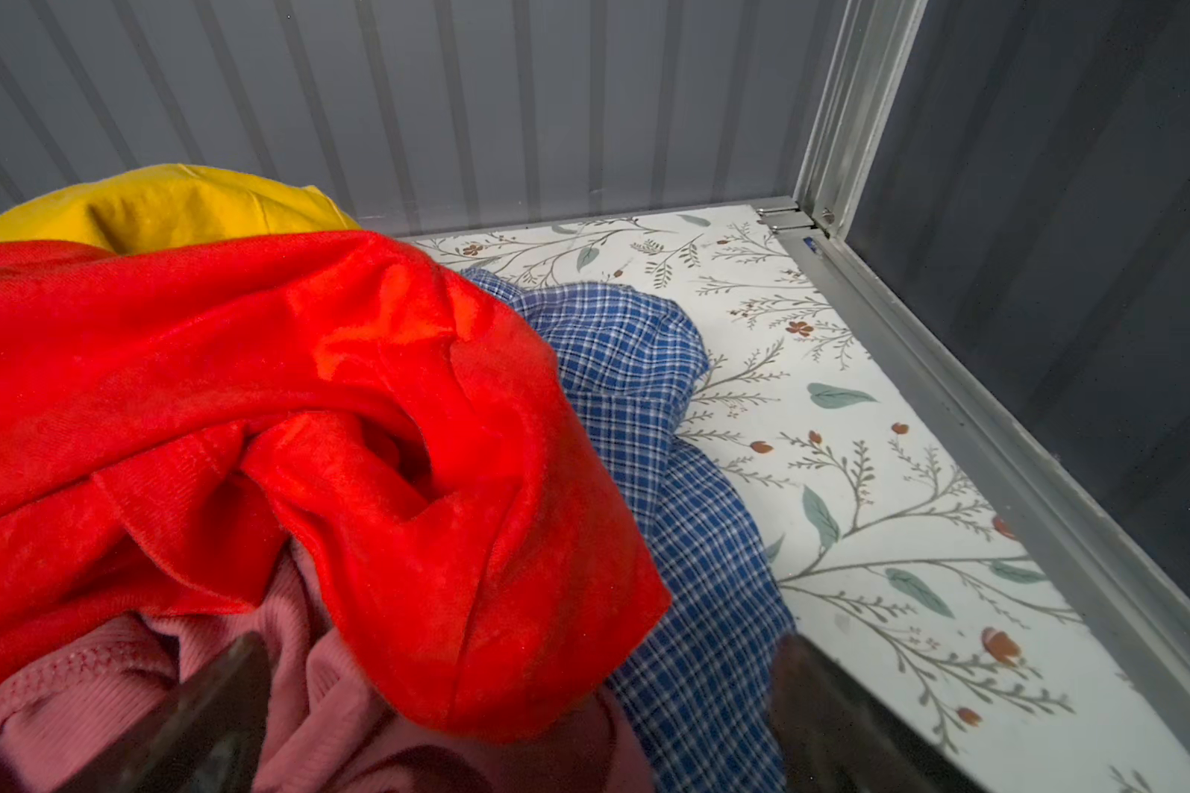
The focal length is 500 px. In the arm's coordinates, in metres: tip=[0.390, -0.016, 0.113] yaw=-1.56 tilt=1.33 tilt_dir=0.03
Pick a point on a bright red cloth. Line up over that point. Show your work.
Bright red cloth: at (98, 417)
Going straight down, the gripper lands at: (523, 683)
Error right in the image ≈ -0.097 m
Error up in the image ≈ 0.044 m
Image right, in the arm's axes = (cos(yaw), sin(yaw)) = (cos(-1.56), sin(-1.56)) = (0.011, -1.000)
Image up, in the arm's axes = (-sin(yaw), cos(yaw)) = (1.000, 0.011)
Move = error right · image right + error up · image up = -0.097 · (0.011, -1.000) + 0.044 · (1.000, 0.011) = (0.043, 0.097) m
New position = tip + move = (0.390, -0.016) + (0.043, 0.097) = (0.433, 0.081) m
Length of the move = √(0.043² + 0.097²) = 0.106 m
Lined up to begin with (within 0.02 m)? 0.106 ≥ 0.02, so no
